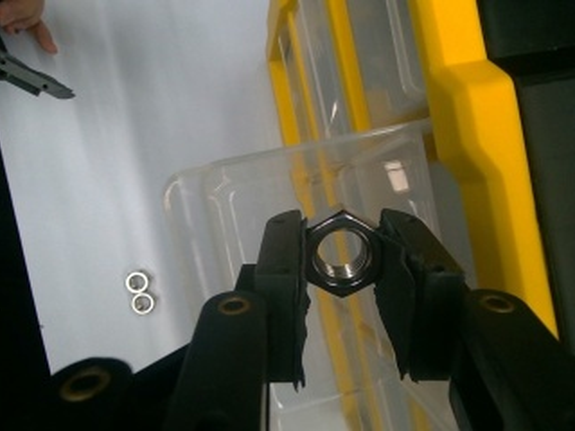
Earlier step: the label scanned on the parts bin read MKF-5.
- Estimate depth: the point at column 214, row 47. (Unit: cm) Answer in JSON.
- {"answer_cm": 40.0}
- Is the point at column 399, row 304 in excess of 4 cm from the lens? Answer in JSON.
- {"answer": true}
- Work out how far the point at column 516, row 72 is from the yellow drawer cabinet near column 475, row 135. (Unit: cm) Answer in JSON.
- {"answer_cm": 2.2}
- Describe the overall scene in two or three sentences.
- A black gripper holds a metal nut above an open clear plastic drawer, next to a yellow and black cabinet. Two small metal rings or nuts lie side by side on a pale surface to the left. Part of a hand and the tip of a dark tool can be seen in the top left corner.
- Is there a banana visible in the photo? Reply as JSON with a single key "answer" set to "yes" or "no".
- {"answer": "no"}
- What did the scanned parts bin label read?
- MKF-5
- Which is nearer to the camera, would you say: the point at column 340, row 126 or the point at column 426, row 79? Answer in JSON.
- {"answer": "point at column 426, row 79"}
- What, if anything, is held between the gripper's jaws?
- The gripper is holding a metal hex nut.
